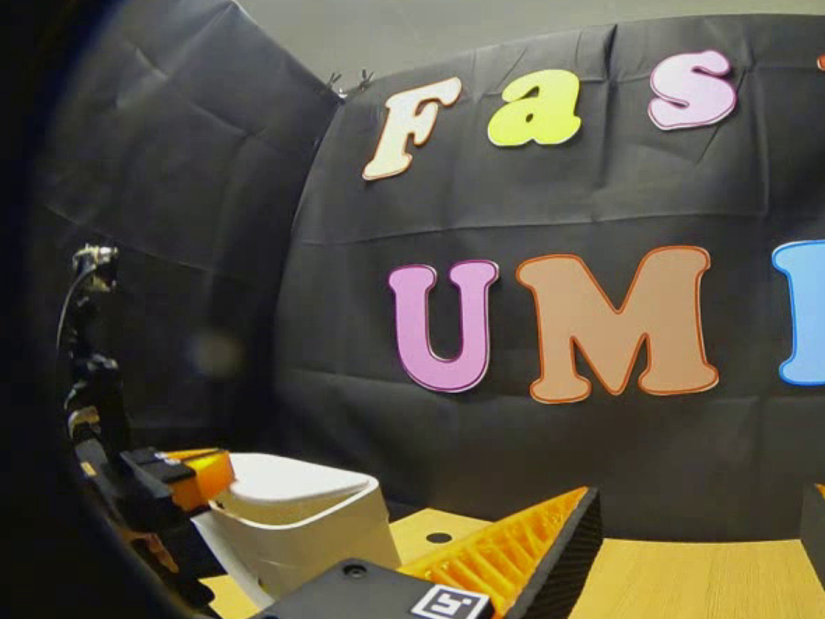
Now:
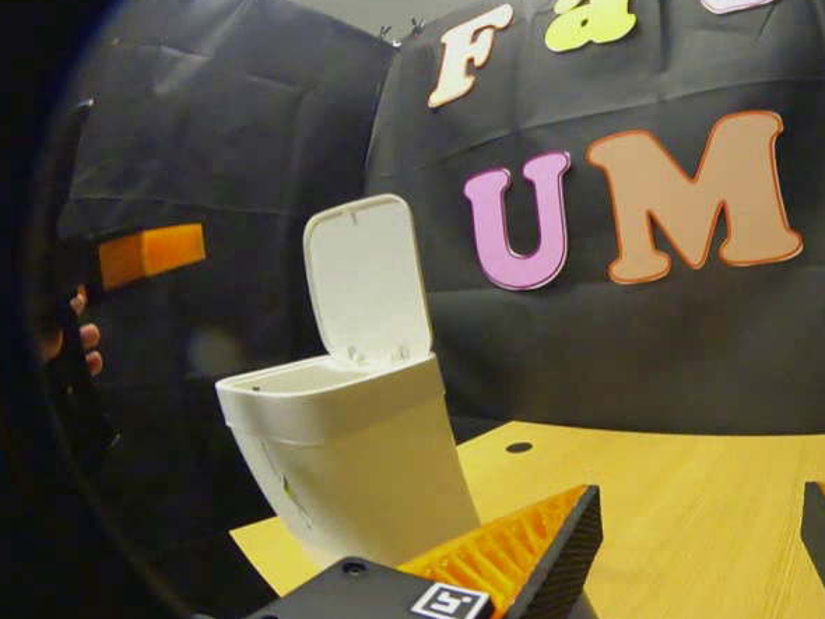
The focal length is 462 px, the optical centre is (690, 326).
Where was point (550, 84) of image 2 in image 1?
[486, 181]
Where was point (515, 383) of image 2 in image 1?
[431, 476]
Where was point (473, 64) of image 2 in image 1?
[413, 141]
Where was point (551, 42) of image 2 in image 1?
[493, 134]
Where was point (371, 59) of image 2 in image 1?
[315, 109]
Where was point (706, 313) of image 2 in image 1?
[623, 433]
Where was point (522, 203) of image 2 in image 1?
[447, 306]
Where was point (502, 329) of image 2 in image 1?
[420, 427]
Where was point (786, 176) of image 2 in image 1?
[708, 313]
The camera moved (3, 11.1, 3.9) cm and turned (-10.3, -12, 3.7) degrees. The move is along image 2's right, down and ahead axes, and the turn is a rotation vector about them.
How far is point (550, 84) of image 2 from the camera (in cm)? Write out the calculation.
In image 1: (486, 181)
Lens distortion: too large to triangulate
Estimated depth ≈ 84.4 cm
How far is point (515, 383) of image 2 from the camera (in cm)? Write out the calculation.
In image 1: (431, 476)
Lens distortion: too large to triangulate
Estimated depth ≈ 97.9 cm
